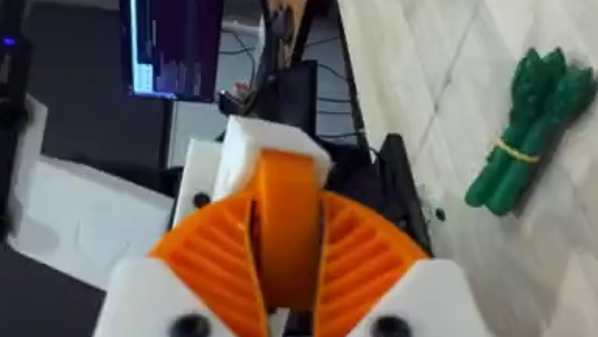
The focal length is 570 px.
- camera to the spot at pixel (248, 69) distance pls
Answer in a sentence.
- The spot at pixel (248, 69) appears at a camera distance of 2.628 m.
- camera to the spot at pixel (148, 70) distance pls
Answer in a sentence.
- The spot at pixel (148, 70) appears at a camera distance of 2.340 m.
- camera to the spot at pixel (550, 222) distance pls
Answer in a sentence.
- The spot at pixel (550, 222) appears at a camera distance of 0.307 m.
